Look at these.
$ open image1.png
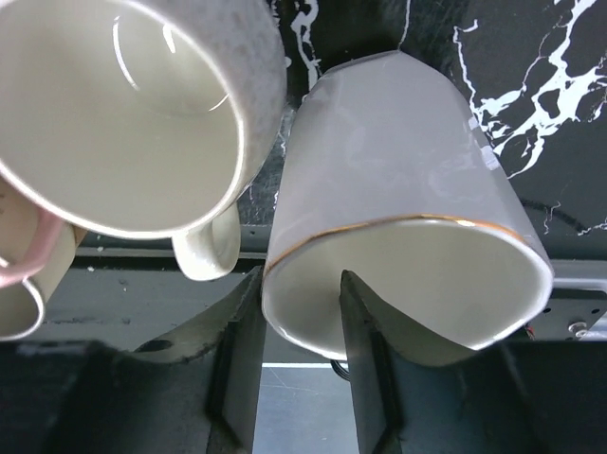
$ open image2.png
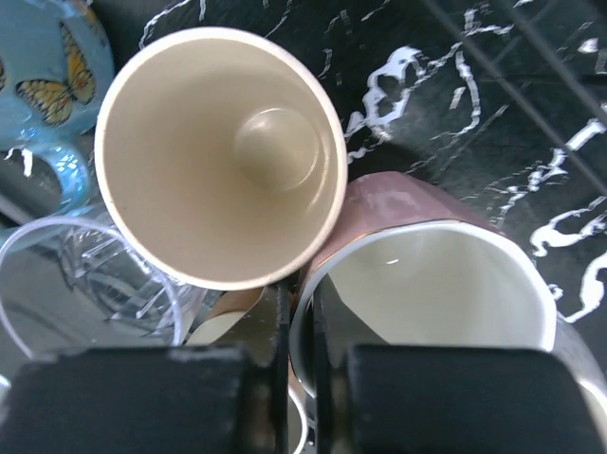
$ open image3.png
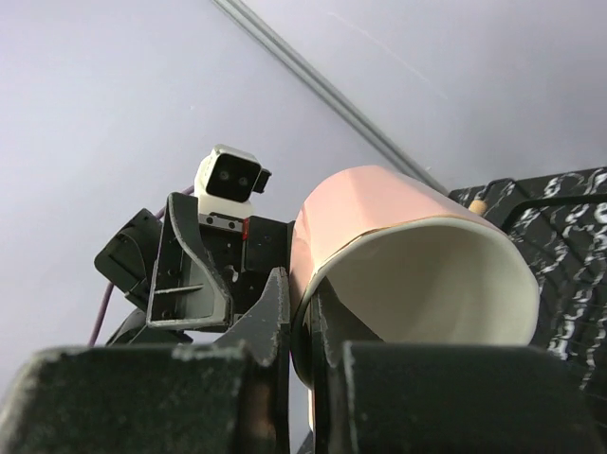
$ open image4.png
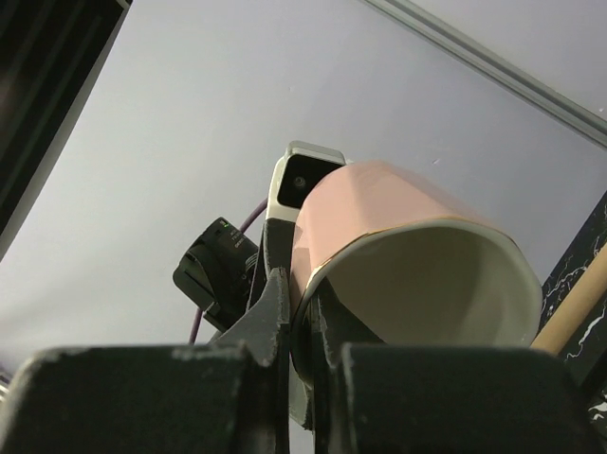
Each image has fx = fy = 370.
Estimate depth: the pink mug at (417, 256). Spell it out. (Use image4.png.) Seventeen centimetres.
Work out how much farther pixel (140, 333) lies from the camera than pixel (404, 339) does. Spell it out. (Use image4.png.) Fifty-eight centimetres.
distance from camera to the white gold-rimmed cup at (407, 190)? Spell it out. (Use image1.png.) Eleven centimetres.
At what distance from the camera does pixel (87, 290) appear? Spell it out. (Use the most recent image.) Seventy-five centimetres.
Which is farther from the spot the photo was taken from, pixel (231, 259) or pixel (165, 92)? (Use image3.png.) Pixel (165, 92).
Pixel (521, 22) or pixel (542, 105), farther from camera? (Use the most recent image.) Pixel (542, 105).
